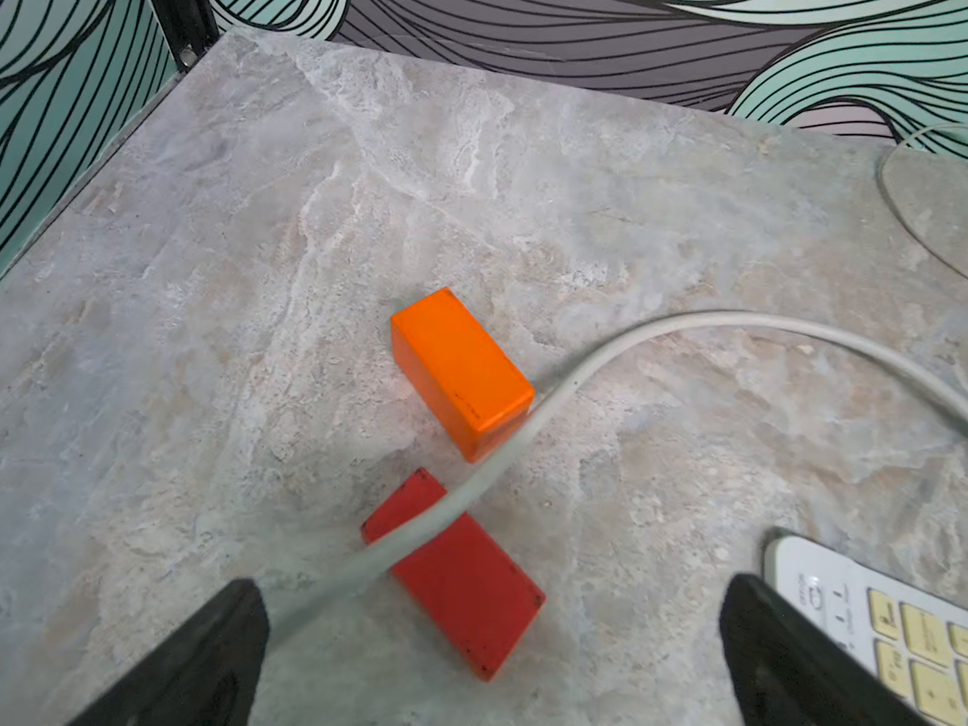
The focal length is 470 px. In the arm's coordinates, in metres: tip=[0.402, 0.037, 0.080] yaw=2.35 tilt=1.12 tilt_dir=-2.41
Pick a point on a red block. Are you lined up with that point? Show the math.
Red block: pixel (469, 619)
Going straight down, the gripper lands at: (473, 636)
Error right in the picture ~ -0.001 m
Error up in the picture ~ 0.004 m
Picture right, in the arm's axes = (cos(yaw), sin(yaw)) = (cos(2.35), sin(2.35)) = (-0.703, 0.711)
Picture up, in the arm's axes = (-sin(yaw), cos(yaw)) = (-0.711, -0.703)
Move = error right * picture right + error up * picture up = -0.001 * (-0.703, 0.711) + 0.004 * (-0.711, -0.703) = (-0.002, -0.004) m
New position = tip + move = (0.402, 0.037) + (-0.002, -0.004) = (0.400, 0.033) m
Distance to move = sqrt((-0.002)**2 + (-0.004)**2) = 0.004 m
Lined up (within 0.02 m)? 0.004 < 0.02, so yes
